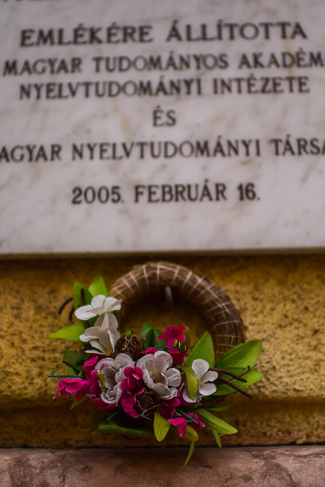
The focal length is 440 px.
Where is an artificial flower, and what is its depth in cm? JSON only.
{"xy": [111, 374], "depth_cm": 55.3}
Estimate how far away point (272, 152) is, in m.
0.736
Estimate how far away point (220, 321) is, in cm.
64.2
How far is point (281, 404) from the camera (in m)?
0.687
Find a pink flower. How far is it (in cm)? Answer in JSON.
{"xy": [130, 389], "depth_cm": 53.6}
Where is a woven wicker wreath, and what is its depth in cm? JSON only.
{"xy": [185, 291], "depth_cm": 65.3}
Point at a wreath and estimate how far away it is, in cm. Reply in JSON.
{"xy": [155, 358], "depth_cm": 54.5}
